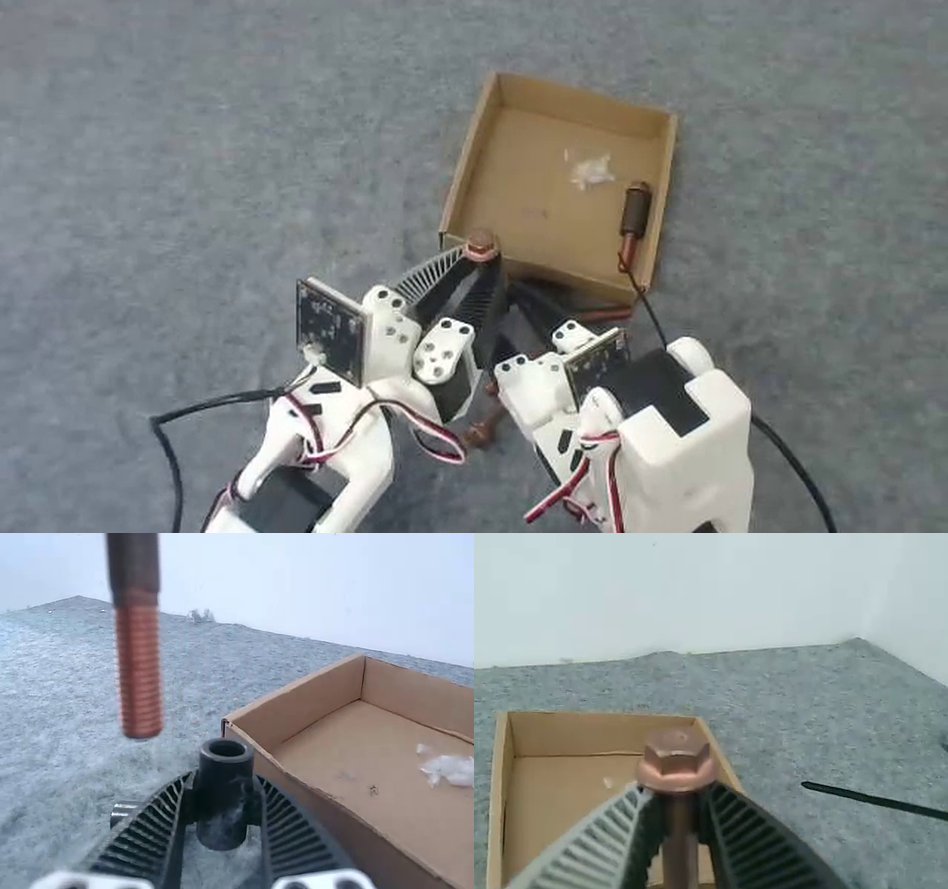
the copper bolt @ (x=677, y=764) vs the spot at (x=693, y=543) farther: spot at (x=693, y=543)
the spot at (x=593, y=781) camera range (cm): 31.7
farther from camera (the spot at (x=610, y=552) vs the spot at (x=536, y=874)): spot at (x=610, y=552)
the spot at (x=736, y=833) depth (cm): 9.4
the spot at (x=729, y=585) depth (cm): 56.7
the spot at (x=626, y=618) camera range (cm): 51.1
